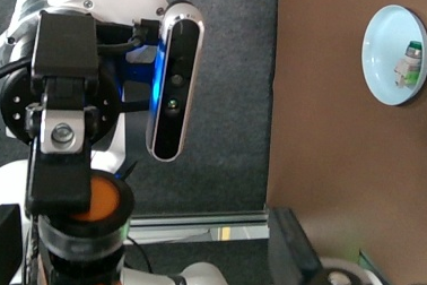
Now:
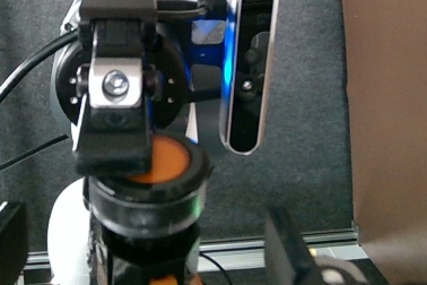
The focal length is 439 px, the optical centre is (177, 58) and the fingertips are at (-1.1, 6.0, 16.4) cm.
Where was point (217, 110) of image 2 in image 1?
[144, 119]
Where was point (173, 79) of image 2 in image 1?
[107, 101]
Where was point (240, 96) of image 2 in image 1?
[165, 113]
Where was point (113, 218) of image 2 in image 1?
[57, 246]
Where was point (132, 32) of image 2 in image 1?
[78, 87]
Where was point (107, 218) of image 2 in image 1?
[52, 245]
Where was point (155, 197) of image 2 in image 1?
[91, 232]
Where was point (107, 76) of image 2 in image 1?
[56, 127]
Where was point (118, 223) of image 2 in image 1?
[60, 249]
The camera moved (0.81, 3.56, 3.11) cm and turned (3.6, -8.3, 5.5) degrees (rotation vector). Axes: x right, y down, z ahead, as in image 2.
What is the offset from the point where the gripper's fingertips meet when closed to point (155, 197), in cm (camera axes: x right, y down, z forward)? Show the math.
Same point in image 1: (91, 232)
Lens distortion: small
Without the rotation = (91, 232) rotated by (-3.6, 8.3, -5.5) degrees = (173, 266)
Disparity in y = 266 - 197 = 69 px
Pixels from centre = 266 - 58 = 208 px
Depth = (focal length · move down - pixels from centre · move ahead) / disparity = (439 · 3.56 - 208 · 3.11) / 69 = (1562.84 - 646.88) / 69 = 915.96 / 69 = 13.3 cm
Right of the camera = (x - centre x) · depth / focal length = (155 - 177) · 13.3 / 439 = -0.7 cm
Down from the camera = (y - centre y) · depth / focal length = (197 - 58) · 13.3 / 439 = 4.2 cm
Offset = (right, down, depth) - fingertips = (-0.7, 4.2, 13.3) - (-1.1, 6.0, 16.4) = (0.4, -1.8, -3.1) cm
Is that point where the fingertips would close? no
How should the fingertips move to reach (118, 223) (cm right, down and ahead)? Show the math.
Same point in image 1: (60, 249)
Lens distortion: small
Without the rotation = (60, 249) rotated by (-3.6, 8.3, -5.5) degrees = (144, 285)
Disparity in y = 285 - 223 = 62 px
Pixels from centre = 285 - 58 = 227 px
Depth = (focal length · move down - pixels from centre · move ahead) / disparity = (439 · 3.56 - 227 · 3.11) / 62 = (1562.84 - 705.97) / 62 = 856.87 / 62 = 13.8 cm
Right of the camera = (x - centre x) · depth / focal length = (118 - 177) · 13.8 / 439 = -1.9 cm
Down from the camera = (y - centre y) · depth / focal length = (223 - 58) · 13.8 / 439 = 5.2 cm
Offset = (right, down, depth) - fingertips = (-1.9, 5.2, 13.8) - (-1.1, 6.0, 16.4) = (-0.8, -0.8, -2.6) cm
Is that point where the fingertips would close? maybe
